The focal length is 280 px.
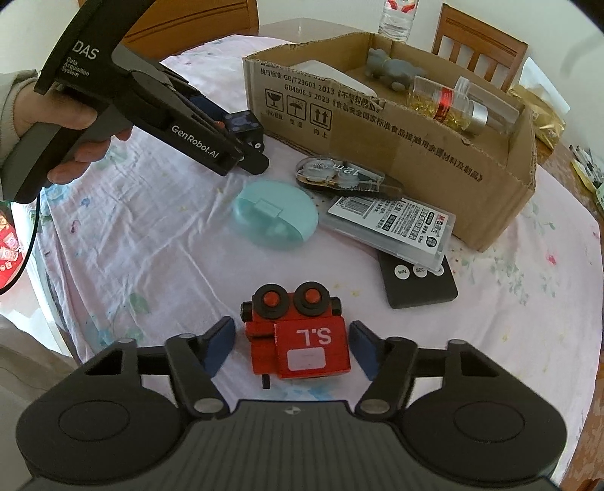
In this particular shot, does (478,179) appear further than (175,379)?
Yes

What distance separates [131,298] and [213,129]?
0.122 m

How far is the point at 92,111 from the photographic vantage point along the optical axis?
0.114 meters

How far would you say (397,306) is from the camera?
165 mm

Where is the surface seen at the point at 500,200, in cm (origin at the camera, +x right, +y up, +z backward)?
(13.5, 3.9, -14.3)

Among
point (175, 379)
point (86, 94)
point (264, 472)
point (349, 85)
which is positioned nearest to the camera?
point (264, 472)

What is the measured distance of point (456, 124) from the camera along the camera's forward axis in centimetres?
24.6

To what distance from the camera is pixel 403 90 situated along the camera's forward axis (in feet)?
0.938

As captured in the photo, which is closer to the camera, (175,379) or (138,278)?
(175,379)

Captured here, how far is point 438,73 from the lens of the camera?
28.4cm

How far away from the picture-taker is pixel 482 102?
0.797 ft

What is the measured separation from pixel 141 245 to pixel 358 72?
0.352 metres

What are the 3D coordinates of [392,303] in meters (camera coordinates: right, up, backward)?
(0.062, -0.027, -0.165)

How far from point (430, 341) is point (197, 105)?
0.266 metres

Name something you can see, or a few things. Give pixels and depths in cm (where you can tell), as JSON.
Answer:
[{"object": "red toy train", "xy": [302, 340], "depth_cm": 13.1}, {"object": "labelled clear case", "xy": [396, 227]}, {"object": "tape dispenser", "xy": [340, 176], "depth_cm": 19.9}, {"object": "box", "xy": [415, 151], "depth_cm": 16.7}, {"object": "black train", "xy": [244, 125], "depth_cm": 22.1}, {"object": "black timer", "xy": [419, 287], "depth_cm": 16.8}]

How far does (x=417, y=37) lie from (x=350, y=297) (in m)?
1.330

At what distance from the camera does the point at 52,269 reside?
0.172 m

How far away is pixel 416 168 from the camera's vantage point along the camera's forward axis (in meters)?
0.176
